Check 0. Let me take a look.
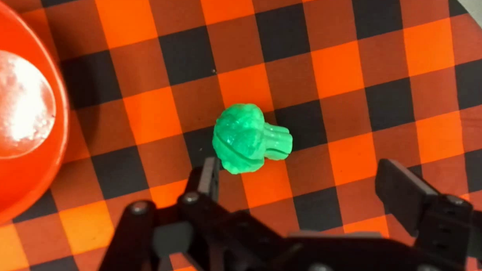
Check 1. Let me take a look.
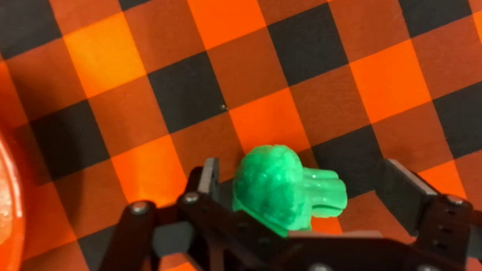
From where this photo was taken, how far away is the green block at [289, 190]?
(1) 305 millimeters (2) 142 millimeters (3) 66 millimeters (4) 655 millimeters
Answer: 2
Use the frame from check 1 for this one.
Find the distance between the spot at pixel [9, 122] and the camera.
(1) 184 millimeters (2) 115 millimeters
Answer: 1
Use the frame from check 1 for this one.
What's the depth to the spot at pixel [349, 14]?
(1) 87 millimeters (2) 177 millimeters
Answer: 2
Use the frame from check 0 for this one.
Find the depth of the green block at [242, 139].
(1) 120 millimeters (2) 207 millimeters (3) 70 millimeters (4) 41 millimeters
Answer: 2
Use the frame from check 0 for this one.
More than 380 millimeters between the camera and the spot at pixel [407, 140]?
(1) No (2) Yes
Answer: 1
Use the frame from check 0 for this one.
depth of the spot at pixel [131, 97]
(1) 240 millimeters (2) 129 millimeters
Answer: 1
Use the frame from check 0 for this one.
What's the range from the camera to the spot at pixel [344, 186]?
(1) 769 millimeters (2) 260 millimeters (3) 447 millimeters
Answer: 2
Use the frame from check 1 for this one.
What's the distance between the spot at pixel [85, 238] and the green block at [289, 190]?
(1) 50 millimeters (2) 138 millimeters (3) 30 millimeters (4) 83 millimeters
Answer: 2
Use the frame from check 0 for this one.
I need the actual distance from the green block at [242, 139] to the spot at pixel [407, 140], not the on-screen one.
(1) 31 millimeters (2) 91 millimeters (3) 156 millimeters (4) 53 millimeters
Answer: 3
